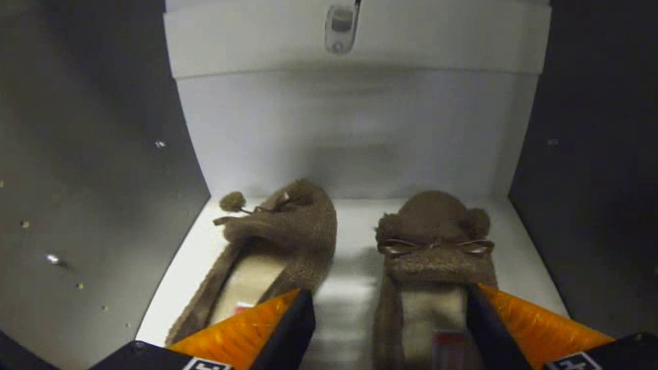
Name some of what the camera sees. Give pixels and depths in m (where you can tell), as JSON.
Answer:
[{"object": "shoe cabinet", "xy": [67, 117]}, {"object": "back panel", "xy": [355, 117], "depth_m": 0.289}, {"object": "small metal fitting", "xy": [343, 27], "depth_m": 0.237}]

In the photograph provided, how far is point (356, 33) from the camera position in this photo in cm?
23.9

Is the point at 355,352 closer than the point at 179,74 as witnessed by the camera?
Yes

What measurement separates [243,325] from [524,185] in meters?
0.294

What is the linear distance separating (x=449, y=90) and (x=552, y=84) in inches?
3.74

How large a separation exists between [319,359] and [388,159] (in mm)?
217

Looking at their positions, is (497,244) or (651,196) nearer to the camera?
(651,196)

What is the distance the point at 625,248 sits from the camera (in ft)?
0.453

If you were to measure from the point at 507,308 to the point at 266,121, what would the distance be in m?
0.265

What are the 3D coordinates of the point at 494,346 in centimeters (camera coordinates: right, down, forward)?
(5.8, 7.2, 9.7)

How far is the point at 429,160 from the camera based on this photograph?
1.017ft

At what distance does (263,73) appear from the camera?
271mm

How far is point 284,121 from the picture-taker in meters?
0.299

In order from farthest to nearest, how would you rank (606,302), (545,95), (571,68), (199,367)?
(545,95) > (571,68) > (606,302) > (199,367)

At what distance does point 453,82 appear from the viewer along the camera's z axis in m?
0.256

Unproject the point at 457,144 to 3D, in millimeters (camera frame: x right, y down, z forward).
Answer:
(124, -45, 295)

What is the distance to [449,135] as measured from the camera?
29.0 centimetres

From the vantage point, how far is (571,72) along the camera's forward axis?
7.41 inches
